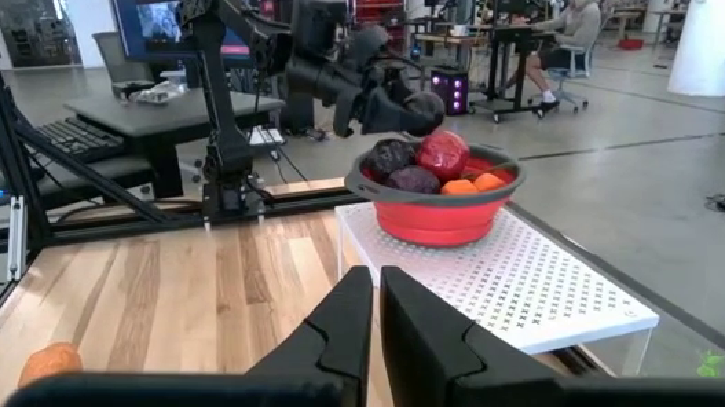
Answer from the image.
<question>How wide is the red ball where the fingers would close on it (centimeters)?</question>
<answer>5.8cm.</answer>
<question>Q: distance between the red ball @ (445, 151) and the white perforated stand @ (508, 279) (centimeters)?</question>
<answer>15.9cm.</answer>
